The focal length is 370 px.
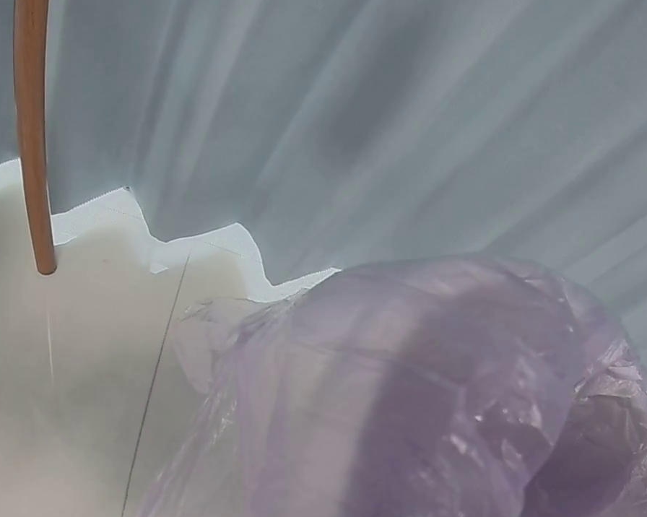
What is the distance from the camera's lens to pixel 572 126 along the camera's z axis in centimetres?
43.7

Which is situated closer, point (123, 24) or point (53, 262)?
point (123, 24)

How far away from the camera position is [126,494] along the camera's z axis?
0.333m

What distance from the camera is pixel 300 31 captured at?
15.56 inches

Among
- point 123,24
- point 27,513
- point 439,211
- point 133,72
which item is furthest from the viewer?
point 439,211

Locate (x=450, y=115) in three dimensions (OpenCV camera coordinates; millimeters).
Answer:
(167, -192, 489)

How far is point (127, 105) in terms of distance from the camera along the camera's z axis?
0.466 meters

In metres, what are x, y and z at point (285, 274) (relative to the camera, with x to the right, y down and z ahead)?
(-0.062, 0.026, 0.620)

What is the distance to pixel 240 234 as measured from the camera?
692mm

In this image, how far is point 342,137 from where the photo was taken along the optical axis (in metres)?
0.487

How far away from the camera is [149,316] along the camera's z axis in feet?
1.642

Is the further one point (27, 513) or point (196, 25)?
point (196, 25)

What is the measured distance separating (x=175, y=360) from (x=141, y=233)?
0.776 ft

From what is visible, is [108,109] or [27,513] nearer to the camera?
[27,513]

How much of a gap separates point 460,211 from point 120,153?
510 millimetres

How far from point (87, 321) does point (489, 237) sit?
587 mm

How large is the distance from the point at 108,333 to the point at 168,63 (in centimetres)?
36.3

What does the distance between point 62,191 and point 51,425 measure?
334 millimetres

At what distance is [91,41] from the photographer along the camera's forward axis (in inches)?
14.11

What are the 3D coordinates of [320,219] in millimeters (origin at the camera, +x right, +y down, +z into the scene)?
(-4, -56, 536)

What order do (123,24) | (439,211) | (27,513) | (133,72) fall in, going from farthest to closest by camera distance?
(439,211) > (133,72) > (123,24) > (27,513)

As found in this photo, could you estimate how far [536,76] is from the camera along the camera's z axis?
436 mm

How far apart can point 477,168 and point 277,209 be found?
11.77 inches
